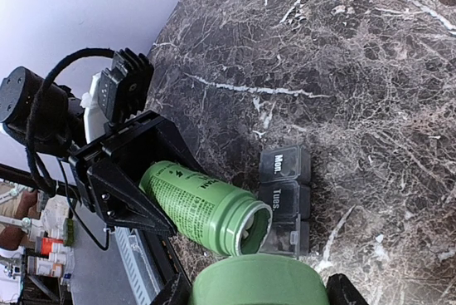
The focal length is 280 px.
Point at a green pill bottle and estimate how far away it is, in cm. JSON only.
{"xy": [214, 213], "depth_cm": 17.6}
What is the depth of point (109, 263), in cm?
45.0
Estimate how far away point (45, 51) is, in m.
0.518
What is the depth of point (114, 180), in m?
0.197
